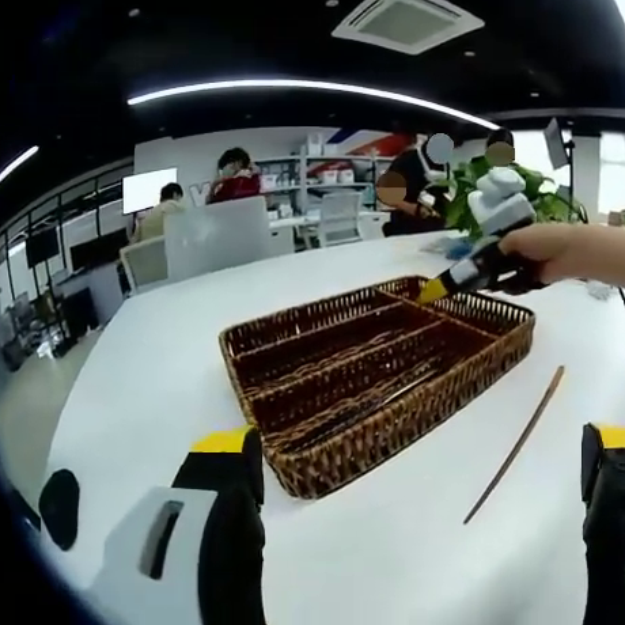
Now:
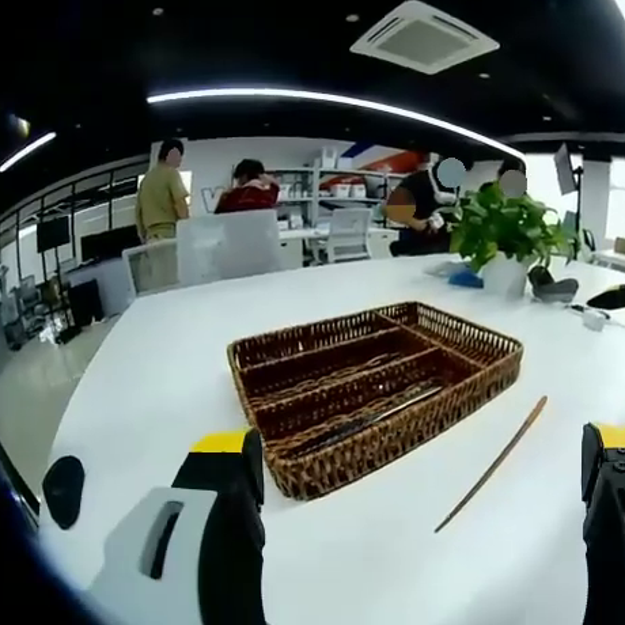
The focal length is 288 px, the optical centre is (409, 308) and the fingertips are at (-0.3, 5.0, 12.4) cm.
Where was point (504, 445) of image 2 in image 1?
[528, 418]
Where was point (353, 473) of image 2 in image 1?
[366, 463]
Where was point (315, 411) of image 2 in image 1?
[318, 396]
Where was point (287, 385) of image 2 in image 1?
[285, 371]
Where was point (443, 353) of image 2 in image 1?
[452, 326]
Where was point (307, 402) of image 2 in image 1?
[309, 387]
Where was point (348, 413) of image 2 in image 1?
[354, 396]
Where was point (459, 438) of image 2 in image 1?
[478, 415]
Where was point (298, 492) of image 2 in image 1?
[305, 490]
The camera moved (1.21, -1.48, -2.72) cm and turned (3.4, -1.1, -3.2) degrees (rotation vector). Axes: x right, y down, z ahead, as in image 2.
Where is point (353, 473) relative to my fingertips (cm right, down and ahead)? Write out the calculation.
Same point in image 1: (366, 463)
Lens distortion: too large to triangulate
Depth ≈ 21.8 cm
Right of the camera ≈ -4.9 cm
Down from the camera ≈ 14.4 cm
Offset = (right, down, depth) - fingertips = (-4.9, 14.4, 21.8) - (-0.3, 5.0, 12.4) = (-4.6, 9.4, 9.4) cm
Between the fingers? no
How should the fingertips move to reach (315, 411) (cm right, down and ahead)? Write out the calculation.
Same point in image 1: (318, 396)
Lens distortion: small
With the camera's turn undone = (318, 396) rotated by (-3.4, 1.1, 3.2) degrees = (317, 409)
Shift in x = 317 - 315 = 2 px, too small to triangulate
Depth ≈ 27.9 cm
Right of the camera ≈ -9.9 cm
Down from the camera ≈ 10.9 cm
Offset = (right, down, depth) - fingertips = (-9.9, 10.9, 27.9) - (-0.3, 5.0, 12.4) = (-9.6, 5.9, 15.5) cm
Between the fingers? no
